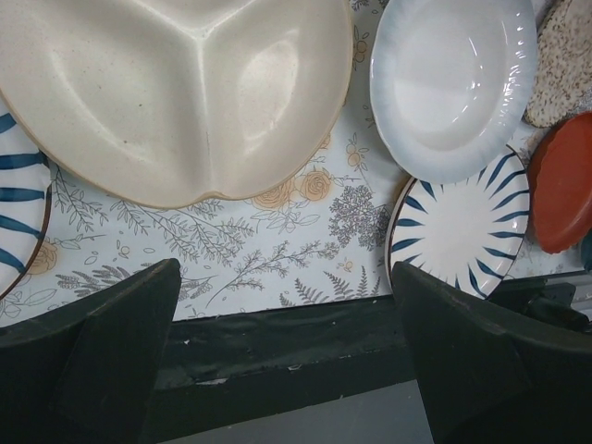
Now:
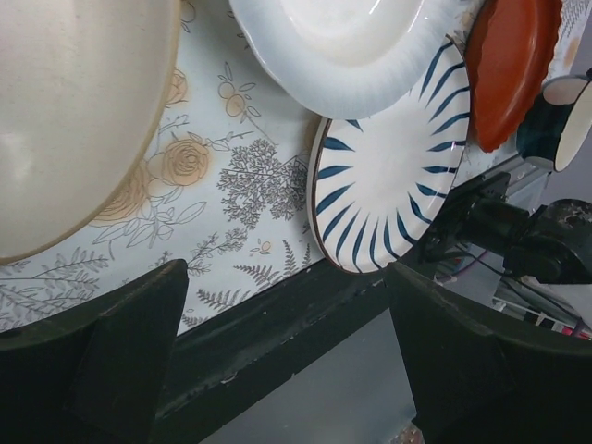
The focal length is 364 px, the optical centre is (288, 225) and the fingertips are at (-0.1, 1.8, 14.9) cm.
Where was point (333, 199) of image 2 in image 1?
[405, 244]
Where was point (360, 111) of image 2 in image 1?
[436, 177]
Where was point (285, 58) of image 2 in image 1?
[393, 133]
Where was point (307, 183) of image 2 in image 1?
[388, 227]
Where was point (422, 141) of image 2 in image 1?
[484, 225]
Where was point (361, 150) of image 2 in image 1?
[432, 214]
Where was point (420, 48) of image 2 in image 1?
[485, 149]
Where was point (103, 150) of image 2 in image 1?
[285, 157]
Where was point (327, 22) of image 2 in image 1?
[423, 122]
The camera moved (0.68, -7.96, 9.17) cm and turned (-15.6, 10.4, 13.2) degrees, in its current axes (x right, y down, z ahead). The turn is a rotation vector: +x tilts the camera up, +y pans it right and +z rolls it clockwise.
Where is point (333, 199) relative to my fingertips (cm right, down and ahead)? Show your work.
Same point in image 1: (405, 244)
Lens distortion: small
Corrected for the turn = (405, 244) rotated by (15.6, -10.4, -13.2) degrees = (328, 126)
Parallax in y = 126 - 199 = -73 px
Pixels from centre = 126 - 225 = -99 px
Depth = (focal length * move down - pixels from centre * move ahead) / parallax = (364 * (-7.96) - (-99) * 9.17) / (-73) = (-2897.44 - (-907.83)) / (-73) = -1989.61 / (-73) = 27.3 cm
Right of the camera = (x - centre x) * depth / focal length = (333 - 288) * 27.3 / 364 = 3.4 cm
Down from the camera = (y - centre y) * depth / focal length = (199 - 225) * 27.3 / 364 = -2.0 cm
From the fingertips = (right, down, depth) - fingertips = (3.4, -2.0, 27.3) - (-0.1, 1.8, 14.9) = (3.5, -3.8, 12.4) cm
Between the fingers? no
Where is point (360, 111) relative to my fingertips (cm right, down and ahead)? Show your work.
Same point in image 1: (436, 177)
Lens distortion: small
Corrected for the turn = (436, 177) rotated by (15.6, -10.4, -13.2) degrees = (346, 49)
Parallax in y = 49 - 111 = -62 px
Pixels from centre = 49 - 225 = -176 px
Depth = (focal length * move down - pixels from centre * move ahead) / parallax = (364 * (-7.96) - (-176) * 9.17) / (-62) = (-2897.44 - (-1613.92)) / (-62) = -1283.52 / (-62) = 20.7 cm
Right of the camera = (x - centre x) * depth / focal length = (360 - 288) * 20.7 / 364 = 4.1 cm
Down from the camera = (y - centre y) * depth / focal length = (111 - 225) * 20.7 / 364 = -6.5 cm
From the fingertips = (right, down, depth) - fingertips = (4.1, -6.5, 20.7) - (-0.1, 1.8, 14.9) = (4.2, -8.3, 5.8) cm
Between the fingers? no
